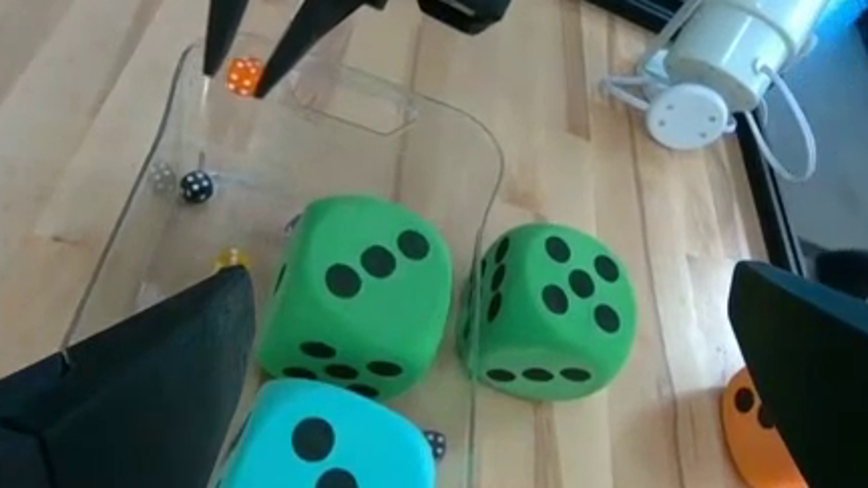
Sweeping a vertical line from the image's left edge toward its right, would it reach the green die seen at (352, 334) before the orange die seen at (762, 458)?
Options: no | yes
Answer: yes
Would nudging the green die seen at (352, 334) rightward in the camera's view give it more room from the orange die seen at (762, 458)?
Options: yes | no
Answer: no
